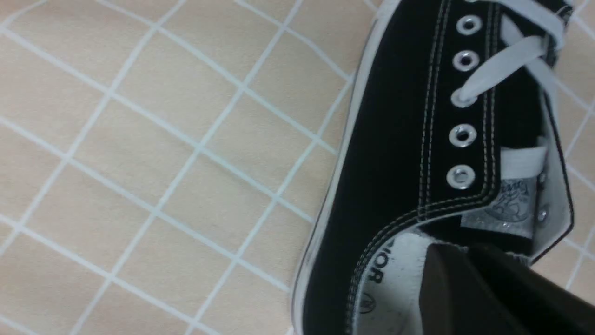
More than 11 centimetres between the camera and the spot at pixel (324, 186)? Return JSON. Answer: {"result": true}
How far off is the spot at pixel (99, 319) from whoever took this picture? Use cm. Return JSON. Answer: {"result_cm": 21.3}
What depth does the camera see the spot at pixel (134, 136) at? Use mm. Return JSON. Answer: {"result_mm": 210}
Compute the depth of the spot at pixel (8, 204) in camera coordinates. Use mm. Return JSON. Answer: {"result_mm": 199}
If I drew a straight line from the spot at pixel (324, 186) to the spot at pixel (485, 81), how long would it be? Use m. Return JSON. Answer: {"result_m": 0.098}
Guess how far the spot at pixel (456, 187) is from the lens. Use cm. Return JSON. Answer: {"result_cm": 16.3}
